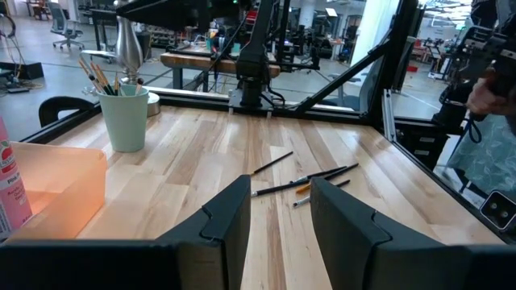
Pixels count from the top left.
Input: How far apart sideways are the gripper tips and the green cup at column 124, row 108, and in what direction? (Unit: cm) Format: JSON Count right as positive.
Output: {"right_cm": -23.7}
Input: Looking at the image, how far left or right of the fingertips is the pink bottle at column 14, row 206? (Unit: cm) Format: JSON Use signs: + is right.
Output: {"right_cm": -25.6}
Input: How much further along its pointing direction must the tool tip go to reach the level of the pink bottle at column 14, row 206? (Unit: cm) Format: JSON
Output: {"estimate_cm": 12.7}
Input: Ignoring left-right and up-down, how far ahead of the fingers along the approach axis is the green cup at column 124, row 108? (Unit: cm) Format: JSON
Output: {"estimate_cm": 33.4}
